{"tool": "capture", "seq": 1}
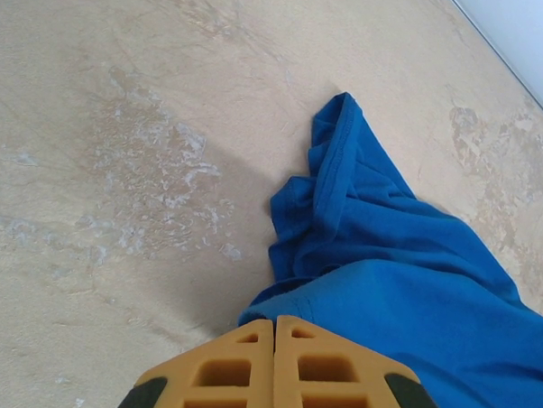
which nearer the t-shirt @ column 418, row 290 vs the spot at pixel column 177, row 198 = spot at pixel column 177, row 198
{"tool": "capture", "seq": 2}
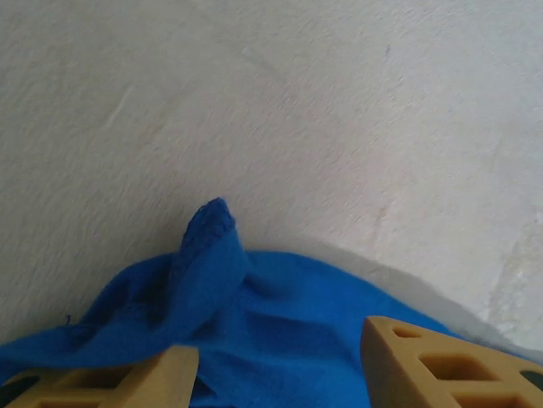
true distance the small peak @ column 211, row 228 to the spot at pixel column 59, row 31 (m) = 0.049
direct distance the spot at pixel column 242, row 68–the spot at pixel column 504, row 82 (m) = 0.123
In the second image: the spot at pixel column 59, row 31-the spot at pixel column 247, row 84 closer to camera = spot at pixel column 59, row 31
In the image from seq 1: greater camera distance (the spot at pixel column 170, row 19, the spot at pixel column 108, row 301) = spot at pixel column 170, row 19
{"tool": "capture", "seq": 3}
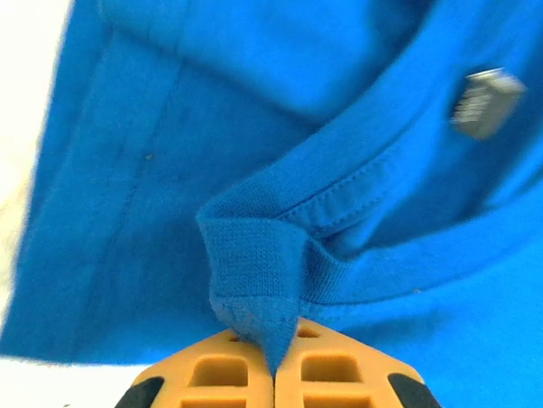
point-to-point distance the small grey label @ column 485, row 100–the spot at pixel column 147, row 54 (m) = 0.101
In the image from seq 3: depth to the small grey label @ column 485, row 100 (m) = 0.109
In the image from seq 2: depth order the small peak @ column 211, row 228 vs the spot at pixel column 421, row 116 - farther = spot at pixel column 421, row 116
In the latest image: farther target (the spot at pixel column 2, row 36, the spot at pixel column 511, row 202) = spot at pixel column 511, row 202
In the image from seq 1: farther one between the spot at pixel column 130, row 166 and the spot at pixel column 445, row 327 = spot at pixel column 445, row 327
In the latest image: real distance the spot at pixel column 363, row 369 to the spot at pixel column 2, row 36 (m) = 0.115
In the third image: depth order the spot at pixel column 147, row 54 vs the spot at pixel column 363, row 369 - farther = spot at pixel column 147, row 54
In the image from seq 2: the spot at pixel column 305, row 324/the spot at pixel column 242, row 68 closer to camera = spot at pixel column 242, row 68
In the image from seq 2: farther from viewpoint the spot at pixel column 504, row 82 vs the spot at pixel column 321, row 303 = spot at pixel column 504, row 82
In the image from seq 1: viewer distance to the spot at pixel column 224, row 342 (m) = 0.077
